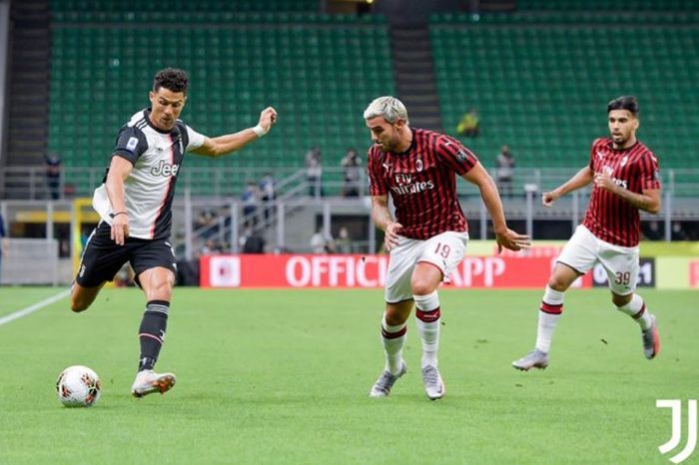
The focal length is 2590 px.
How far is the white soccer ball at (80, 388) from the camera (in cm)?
1704.7
